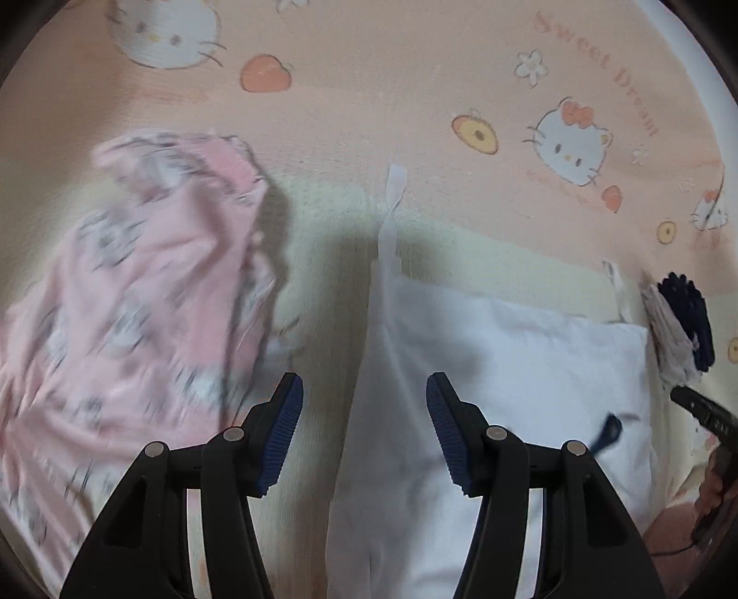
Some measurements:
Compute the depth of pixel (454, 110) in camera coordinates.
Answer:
0.287 meters
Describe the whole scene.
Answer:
A wide-angle view looks down on a peach and cream sheet printed with cartoon cats, hearts and flowers. A crumpled pink printed cloth lies on the left and a white garment with straps is spread out toward the right. Black gripper jaws reach in from the bottom, and part of a hand and another dark device show at the right edge.
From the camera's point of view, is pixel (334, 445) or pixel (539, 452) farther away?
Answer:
pixel (334, 445)
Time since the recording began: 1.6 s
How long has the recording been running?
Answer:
It has been running for 1.6 seconds.
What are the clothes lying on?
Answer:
A sheet with a cartoon-cat print
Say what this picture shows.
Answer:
A white garment and a crumpled pink printed one lie on a cartoon-cat sheet, with black gripper jaws in front of them.
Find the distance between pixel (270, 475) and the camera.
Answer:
0.071 meters
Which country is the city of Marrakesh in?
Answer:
Morocco
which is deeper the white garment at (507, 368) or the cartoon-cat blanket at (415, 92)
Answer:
the cartoon-cat blanket
